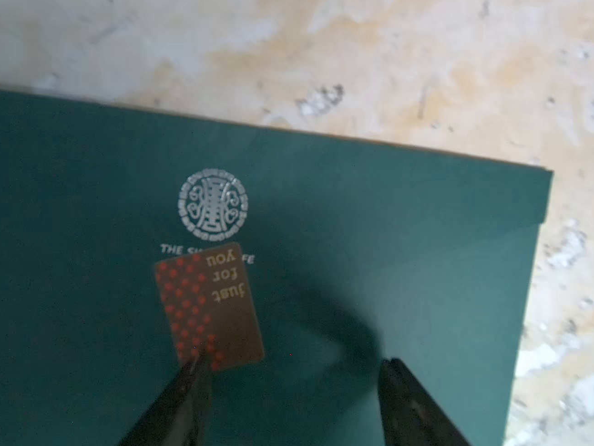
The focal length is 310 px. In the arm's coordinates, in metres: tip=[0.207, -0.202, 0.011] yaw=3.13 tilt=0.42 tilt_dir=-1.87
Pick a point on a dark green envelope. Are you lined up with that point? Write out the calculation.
Dark green envelope: pixel (28, 194)
Going straight down, the gripper lands at: (301, 366)
Offset right in the image ≈ -0.077 m
Offset up in the image ≈ 0.053 m
Image right, in the arm's axes = (cos(yaw), sin(yaw)) = (cos(3.13), sin(3.13)) = (-1.000, 0.012)
Image up, in the arm's axes = (-sin(yaw), cos(yaw)) = (-0.012, -1.000)
Move = offset right × image right + offset up × image up = -0.077 × (-1.000, 0.012) + 0.053 × (-0.012, -1.000) = (0.076, -0.054) m
Target = tip + move = (0.207, -0.202) + (0.076, -0.054) = (0.283, -0.256) m
Distance to move = √(0.076² + (-0.054)²) = 0.093 m
Lined up (within 0.02 m)? 0.093 ≥ 0.02, so no
